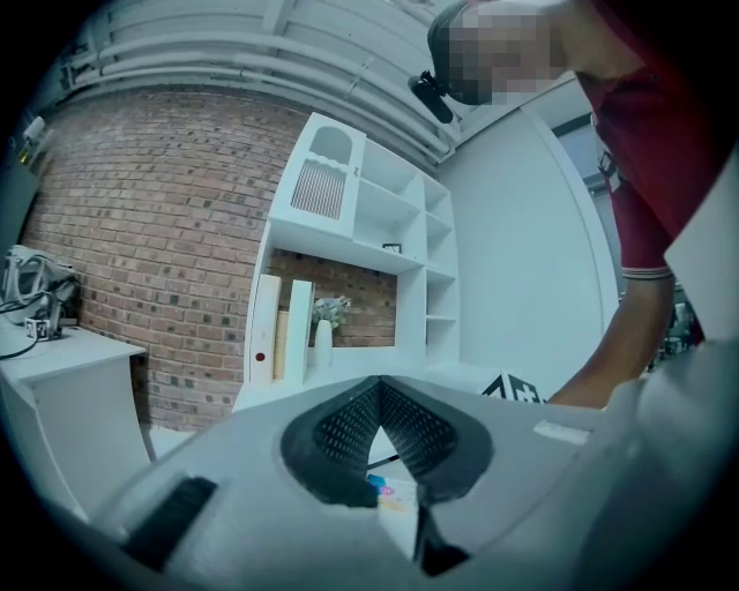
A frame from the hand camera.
proximity winner pixel (299, 319) vs pixel (501, 339): pixel (299, 319)
camera-to-pixel (358, 164) distance: 28 inches
pixel (244, 259) depth: 28 inches
pixel (299, 189) camera distance: 22 inches
